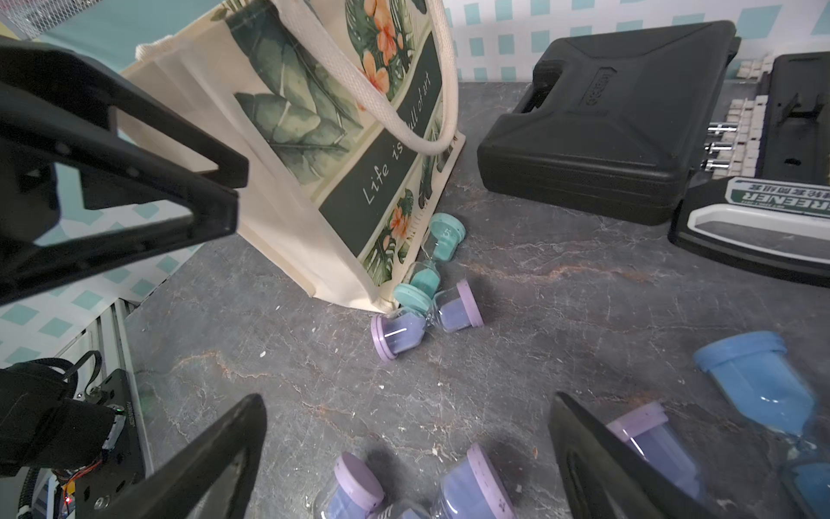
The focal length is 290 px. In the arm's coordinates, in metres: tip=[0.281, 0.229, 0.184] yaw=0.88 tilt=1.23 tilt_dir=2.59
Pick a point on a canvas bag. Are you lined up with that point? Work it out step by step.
Canvas bag: at (338, 199)
Going straight down, the gripper lands at: (479, 474)
Gap right in the picture ≈ -0.074 m
Gap up in the picture ≈ 0.165 m
Picture right, in the arm's axes = (cos(yaw), sin(yaw)) = (cos(0.88), sin(0.88)) = (0.637, 0.771)
Picture up, in the arm's axes = (-sin(yaw), cos(yaw)) = (-0.771, 0.637)
Move = gap right · picture right + gap up · picture up = -0.074 · (0.637, 0.771) + 0.165 · (-0.771, 0.637) = (-0.174, 0.048) m
Target = tip + move = (0.281, 0.229) + (-0.174, 0.048) = (0.107, 0.277) m
Length of the move = √((-0.174)² + 0.048²) = 0.180 m
Lined up (within 0.02 m)? 0.180 ≥ 0.02, so no
